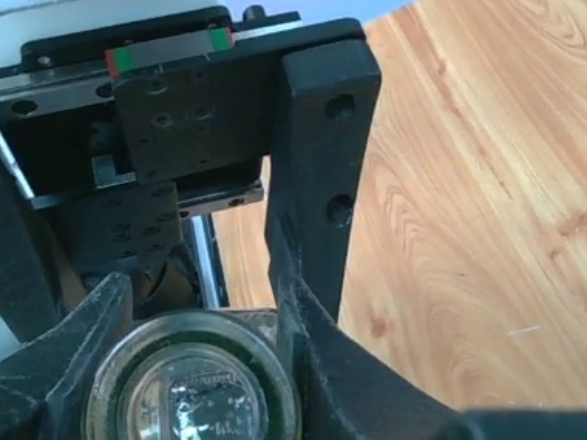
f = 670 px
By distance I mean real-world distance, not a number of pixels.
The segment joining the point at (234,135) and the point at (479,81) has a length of 19.9 inches.
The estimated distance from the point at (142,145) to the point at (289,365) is 3.3 inches.
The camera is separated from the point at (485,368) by 19.1 inches.
